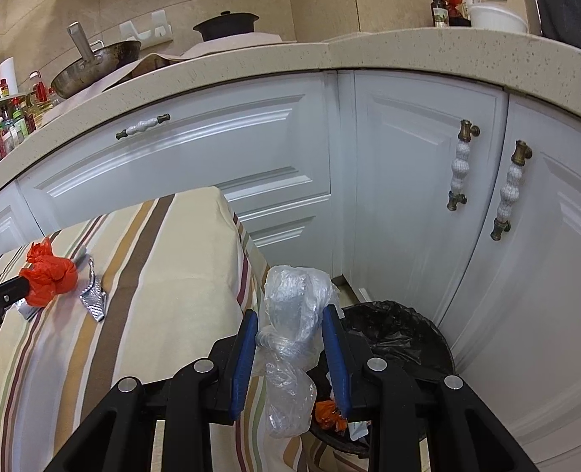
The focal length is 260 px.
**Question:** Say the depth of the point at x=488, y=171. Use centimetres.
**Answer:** 23.0 centimetres or so.

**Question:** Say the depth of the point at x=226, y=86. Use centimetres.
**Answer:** 44.1 centimetres or so.

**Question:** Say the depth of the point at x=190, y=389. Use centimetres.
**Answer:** 6.2 centimetres or so.

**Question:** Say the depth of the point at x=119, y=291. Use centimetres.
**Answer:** 21.4 centimetres or so.

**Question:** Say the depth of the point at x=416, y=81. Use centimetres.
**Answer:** 29.2 centimetres or so.

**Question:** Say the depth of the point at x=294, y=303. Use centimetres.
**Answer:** 11.5 centimetres or so.

